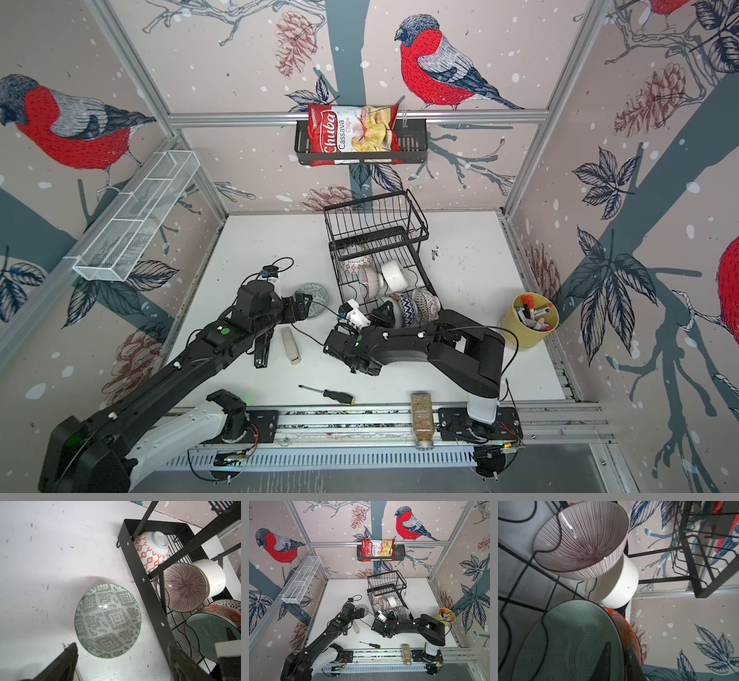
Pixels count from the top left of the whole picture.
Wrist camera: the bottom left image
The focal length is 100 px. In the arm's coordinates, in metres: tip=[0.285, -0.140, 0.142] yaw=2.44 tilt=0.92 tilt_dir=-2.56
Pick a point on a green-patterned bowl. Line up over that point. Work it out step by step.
Green-patterned bowl: at (108, 621)
Spot straight below the gripper: (100, 641)
Gap right in the picture ≈ 0.017 m
Gap up in the picture ≈ 0.036 m
Picture right, in the arm's axes = (cos(yaw), sin(yaw)) = (cos(2.44), sin(2.44)) = (-0.764, 0.645)
Picture up, in the arm's axes = (-sin(yaw), cos(yaw)) = (-0.645, -0.764)
Move = gap right × picture right + gap up × picture up = 0.017 × (-0.764, 0.645) + 0.036 × (-0.645, -0.764) = (-0.036, -0.017) m
Target = tip + move = (0.285, -0.140) + (-0.036, -0.017) = (0.249, -0.157) m
Distance to move = √((-0.036)² + (-0.017)²) = 0.040 m
Lined up to begin with (within 0.02 m)? 0.040 ≥ 0.02, so no
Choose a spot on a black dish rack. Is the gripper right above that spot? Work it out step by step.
Black dish rack: at (150, 588)
Spot straight below the gripper: (100, 641)
Gap right in the picture ≈ 0.087 m
Gap up in the picture ≈ 0.093 m
Picture right, in the arm's axes = (cos(yaw), sin(yaw)) = (cos(2.44), sin(2.44)) = (-0.764, 0.645)
Picture up, in the arm's axes = (-sin(yaw), cos(yaw)) = (-0.645, -0.764)
Move = gap right × picture right + gap up × picture up = 0.087 × (-0.764, 0.645) + 0.093 × (-0.645, -0.764) = (-0.126, -0.015) m
Target = tip + move = (0.285, -0.140) + (-0.126, -0.015) = (0.159, -0.155) m
Distance to move = √((-0.126)² + (-0.015)²) = 0.127 m
Lined up (within 0.02 m)? 0.127 ≥ 0.02, so no
